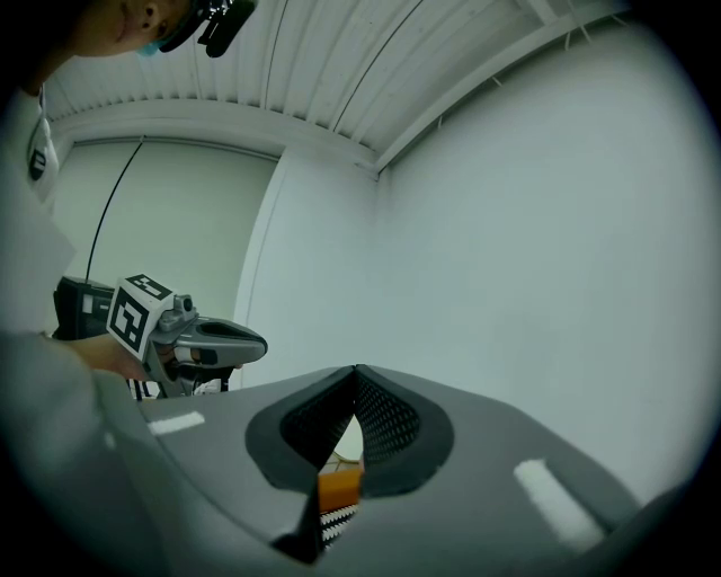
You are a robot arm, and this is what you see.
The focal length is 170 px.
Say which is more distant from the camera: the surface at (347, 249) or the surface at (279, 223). The surface at (347, 249)
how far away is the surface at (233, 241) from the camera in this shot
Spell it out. One hundred thirty-five centimetres
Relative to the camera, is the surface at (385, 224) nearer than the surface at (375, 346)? No
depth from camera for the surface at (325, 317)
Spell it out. One hundred forty-eight centimetres
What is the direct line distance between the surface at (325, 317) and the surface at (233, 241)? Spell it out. One hundred eleven centimetres
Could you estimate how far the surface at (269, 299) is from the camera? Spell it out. One hundred thirty centimetres
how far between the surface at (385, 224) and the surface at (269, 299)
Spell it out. One hundred twenty-eight centimetres
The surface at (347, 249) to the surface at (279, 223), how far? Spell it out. Sixty-six centimetres
